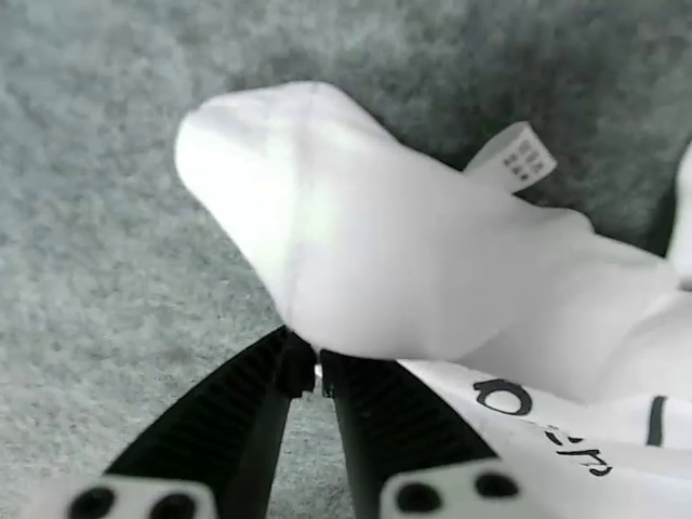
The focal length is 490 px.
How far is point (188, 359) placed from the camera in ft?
0.499

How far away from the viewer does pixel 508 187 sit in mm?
100

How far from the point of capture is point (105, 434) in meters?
0.185

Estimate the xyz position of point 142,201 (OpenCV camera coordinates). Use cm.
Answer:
(-4.3, -1.2, 11.2)

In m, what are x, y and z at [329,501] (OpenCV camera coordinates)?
(-0.002, 0.108, 0.216)

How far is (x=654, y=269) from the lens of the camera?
10.4cm

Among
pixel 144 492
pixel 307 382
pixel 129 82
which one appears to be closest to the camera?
pixel 144 492

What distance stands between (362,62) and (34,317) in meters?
0.115

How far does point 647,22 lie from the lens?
0.084 meters

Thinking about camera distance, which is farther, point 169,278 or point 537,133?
point 169,278

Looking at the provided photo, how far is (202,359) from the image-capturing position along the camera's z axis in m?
0.152

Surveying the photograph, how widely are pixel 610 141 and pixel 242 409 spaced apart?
90mm

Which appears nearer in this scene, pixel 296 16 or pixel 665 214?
pixel 296 16

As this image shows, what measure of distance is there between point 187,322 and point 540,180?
0.324ft

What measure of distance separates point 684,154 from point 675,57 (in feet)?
0.071

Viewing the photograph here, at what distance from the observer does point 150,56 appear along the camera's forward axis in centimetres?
9.0

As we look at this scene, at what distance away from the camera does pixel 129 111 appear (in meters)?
0.097
